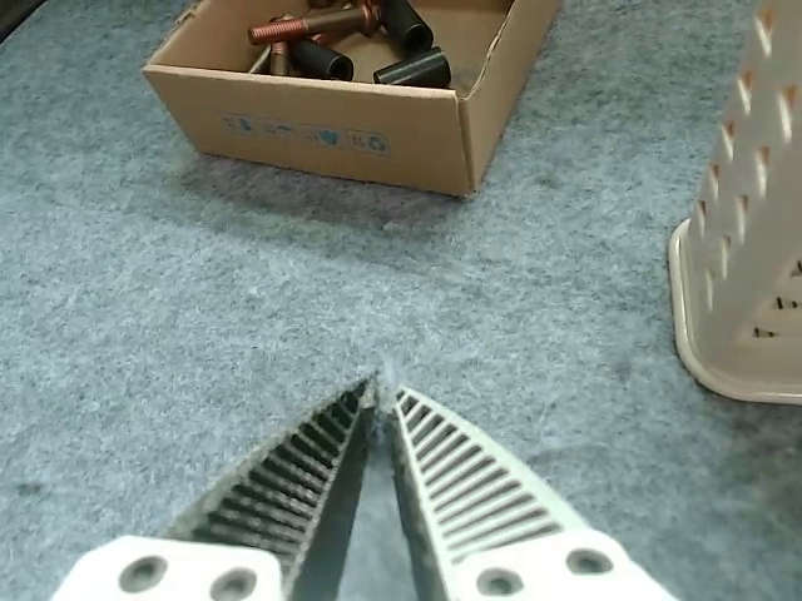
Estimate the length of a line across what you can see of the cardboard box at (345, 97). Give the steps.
Physical size: about 16.0 cm
Edge pixels: (161, 97), (515, 97)
Size in the image = 515 - 161 = 354 px
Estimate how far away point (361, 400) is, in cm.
13.0
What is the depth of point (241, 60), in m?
0.296
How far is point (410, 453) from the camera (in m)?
0.108
